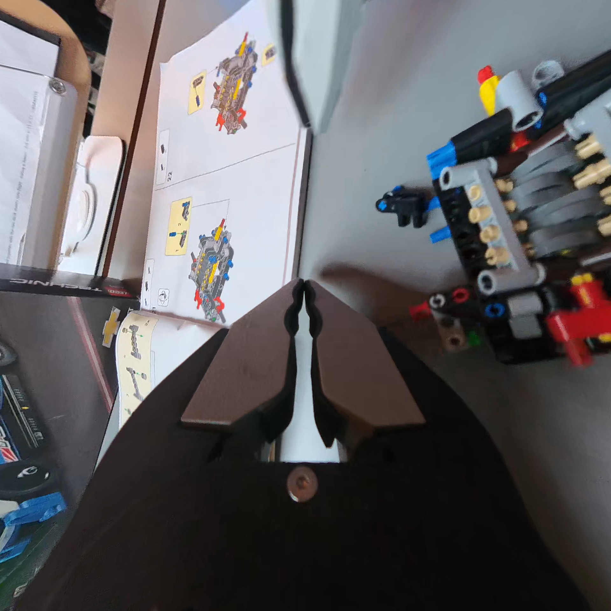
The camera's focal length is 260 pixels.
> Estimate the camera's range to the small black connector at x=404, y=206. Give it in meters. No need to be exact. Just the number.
0.12
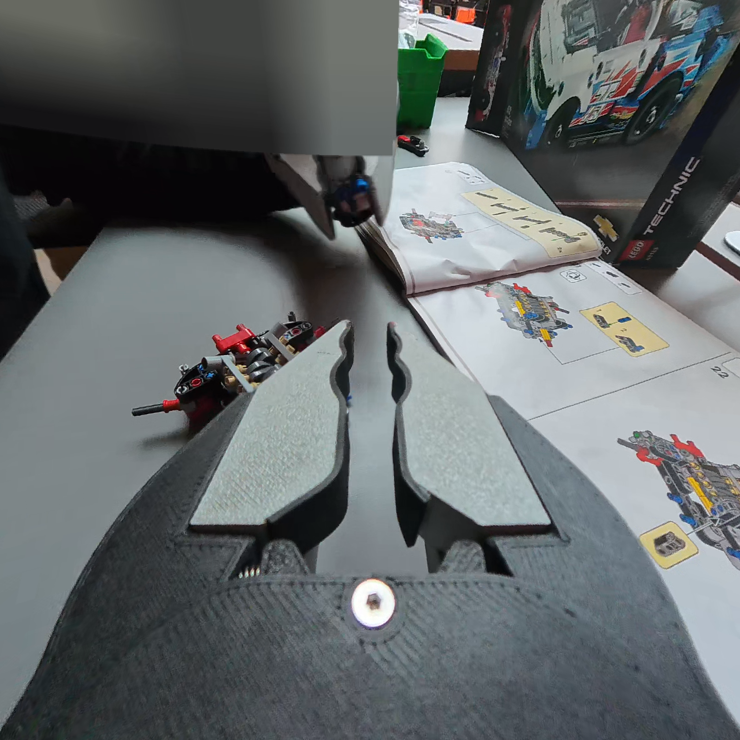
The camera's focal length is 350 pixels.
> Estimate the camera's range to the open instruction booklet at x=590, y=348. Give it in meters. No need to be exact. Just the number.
0.24
